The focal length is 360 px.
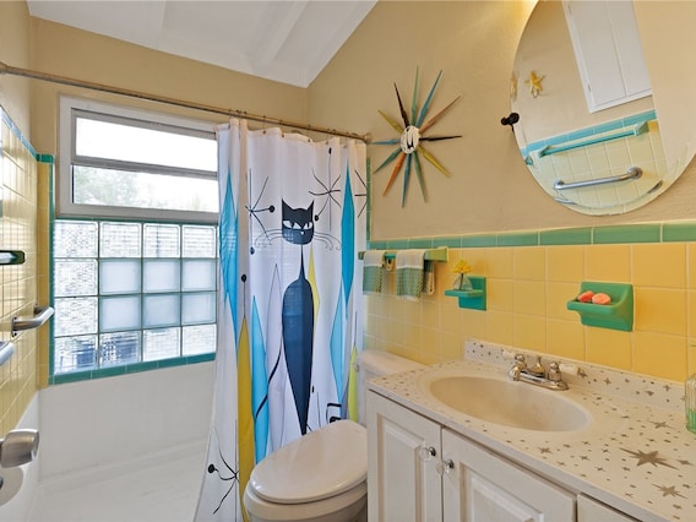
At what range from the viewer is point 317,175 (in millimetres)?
1830

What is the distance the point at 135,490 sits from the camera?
1.96 meters

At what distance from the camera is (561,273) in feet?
3.66

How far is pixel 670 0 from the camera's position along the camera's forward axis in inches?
35.3

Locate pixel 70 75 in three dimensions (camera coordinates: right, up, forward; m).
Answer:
(-1.53, 1.03, 1.97)

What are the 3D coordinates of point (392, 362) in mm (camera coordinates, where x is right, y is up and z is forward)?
(203, -460, 1630)

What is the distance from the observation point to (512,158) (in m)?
1.26

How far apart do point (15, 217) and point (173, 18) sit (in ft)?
4.65

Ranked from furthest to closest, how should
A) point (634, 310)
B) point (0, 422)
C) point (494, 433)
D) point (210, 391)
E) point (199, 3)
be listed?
point (210, 391)
point (199, 3)
point (0, 422)
point (634, 310)
point (494, 433)

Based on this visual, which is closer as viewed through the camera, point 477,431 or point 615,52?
point 477,431

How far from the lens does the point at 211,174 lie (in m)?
2.38

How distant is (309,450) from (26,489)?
1.37m

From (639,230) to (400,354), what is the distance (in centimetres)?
108

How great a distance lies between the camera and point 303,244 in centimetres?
177

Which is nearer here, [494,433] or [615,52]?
[494,433]

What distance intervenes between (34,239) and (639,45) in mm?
2539

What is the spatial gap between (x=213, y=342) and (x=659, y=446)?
2251mm

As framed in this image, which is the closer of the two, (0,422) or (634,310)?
(634,310)

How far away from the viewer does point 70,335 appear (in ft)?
6.50

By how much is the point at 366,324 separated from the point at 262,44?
1.86 meters

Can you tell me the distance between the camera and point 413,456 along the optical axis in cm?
95

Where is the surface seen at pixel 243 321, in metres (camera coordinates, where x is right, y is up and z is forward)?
(-0.46, -0.27, 1.58)

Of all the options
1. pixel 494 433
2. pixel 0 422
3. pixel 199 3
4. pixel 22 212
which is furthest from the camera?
pixel 199 3
